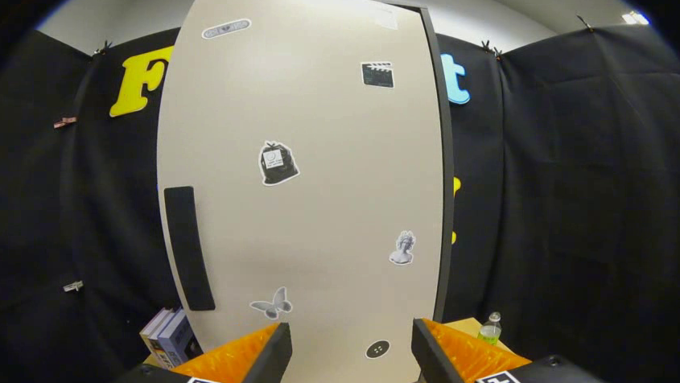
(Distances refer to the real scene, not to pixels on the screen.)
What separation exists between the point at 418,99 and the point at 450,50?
79.9 cm

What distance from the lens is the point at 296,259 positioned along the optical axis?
0.809 ft

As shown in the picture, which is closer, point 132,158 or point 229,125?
point 229,125

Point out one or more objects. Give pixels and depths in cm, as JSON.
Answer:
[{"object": "shoe cabinet door", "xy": [303, 195], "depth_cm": 24.5}]

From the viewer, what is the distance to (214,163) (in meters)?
0.217

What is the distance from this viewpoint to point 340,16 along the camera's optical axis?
244mm

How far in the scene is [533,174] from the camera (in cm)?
75.7

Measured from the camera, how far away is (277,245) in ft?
0.787

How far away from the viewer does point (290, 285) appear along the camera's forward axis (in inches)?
9.68

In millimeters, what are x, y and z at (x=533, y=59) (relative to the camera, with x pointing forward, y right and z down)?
(672, 715, -602)

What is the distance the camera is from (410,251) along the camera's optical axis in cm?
28.9

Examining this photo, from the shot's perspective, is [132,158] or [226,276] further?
[132,158]

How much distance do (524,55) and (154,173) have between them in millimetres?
1359

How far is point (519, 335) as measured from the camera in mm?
692

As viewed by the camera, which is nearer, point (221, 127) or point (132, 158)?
point (221, 127)

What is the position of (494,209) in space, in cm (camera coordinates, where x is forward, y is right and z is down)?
(85.2, 56.7, 6.5)

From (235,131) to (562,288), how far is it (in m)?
0.990

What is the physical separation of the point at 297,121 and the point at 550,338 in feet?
3.469
